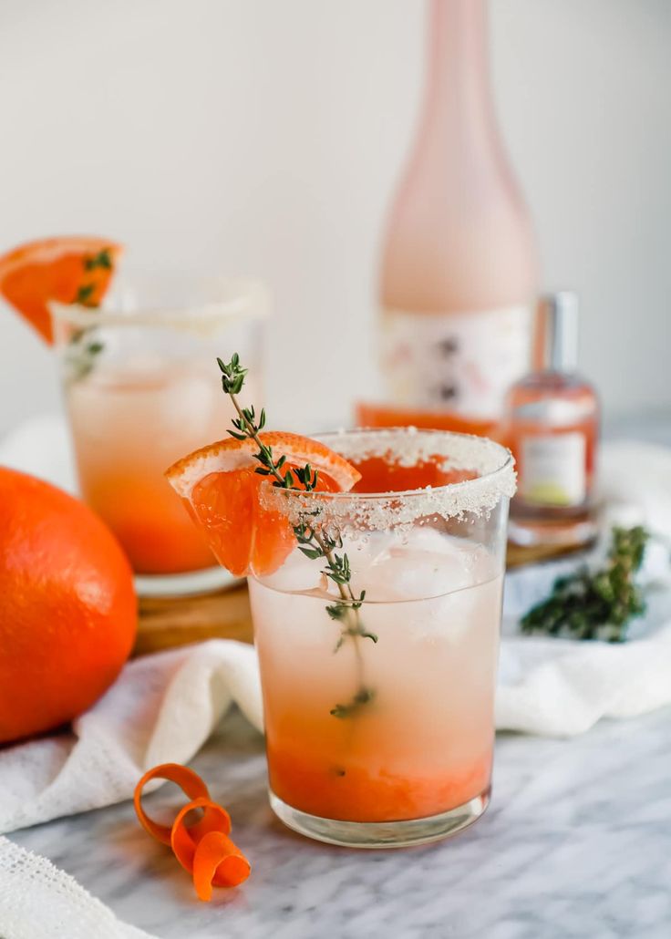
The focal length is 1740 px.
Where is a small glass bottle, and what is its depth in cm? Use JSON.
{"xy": [553, 436], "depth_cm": 78.4}
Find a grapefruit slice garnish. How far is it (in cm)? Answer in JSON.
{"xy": [241, 497], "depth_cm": 52.9}
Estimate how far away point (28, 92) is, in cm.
96.5
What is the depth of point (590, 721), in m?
0.614
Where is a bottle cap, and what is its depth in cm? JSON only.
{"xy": [560, 331], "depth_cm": 79.8}
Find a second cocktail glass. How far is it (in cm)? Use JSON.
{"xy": [154, 409], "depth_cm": 70.1}
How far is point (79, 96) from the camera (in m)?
0.976
